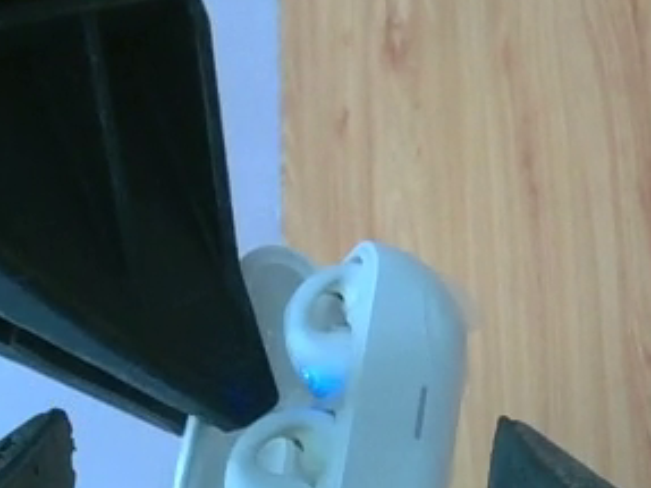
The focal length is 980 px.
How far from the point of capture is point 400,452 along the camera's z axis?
0.171 metres

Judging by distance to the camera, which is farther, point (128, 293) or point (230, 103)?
point (230, 103)

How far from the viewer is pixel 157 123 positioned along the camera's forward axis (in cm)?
17.4

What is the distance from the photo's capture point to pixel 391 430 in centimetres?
17.2

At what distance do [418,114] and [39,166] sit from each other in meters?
0.466

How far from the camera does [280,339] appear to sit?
0.189 metres

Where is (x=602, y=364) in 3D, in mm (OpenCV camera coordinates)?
(128, 56, 456)

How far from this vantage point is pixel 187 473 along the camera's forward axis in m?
0.176

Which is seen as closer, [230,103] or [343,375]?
[343,375]

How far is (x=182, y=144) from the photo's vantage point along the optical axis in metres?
0.176

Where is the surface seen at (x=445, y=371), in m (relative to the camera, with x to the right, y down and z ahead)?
(0.022, 0.024, 0.181)

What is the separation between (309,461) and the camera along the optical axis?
0.567ft

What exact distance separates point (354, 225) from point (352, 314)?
0.471m

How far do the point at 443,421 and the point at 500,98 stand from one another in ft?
1.271

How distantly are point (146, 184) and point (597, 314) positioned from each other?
334 mm

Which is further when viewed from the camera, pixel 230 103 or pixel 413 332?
pixel 230 103

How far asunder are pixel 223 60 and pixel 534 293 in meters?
0.350

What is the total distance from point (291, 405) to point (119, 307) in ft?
0.131

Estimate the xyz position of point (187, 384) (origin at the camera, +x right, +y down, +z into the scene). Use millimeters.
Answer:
(-24, 25, 170)

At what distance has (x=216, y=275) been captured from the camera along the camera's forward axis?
0.591 ft

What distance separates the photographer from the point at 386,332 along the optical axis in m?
0.177
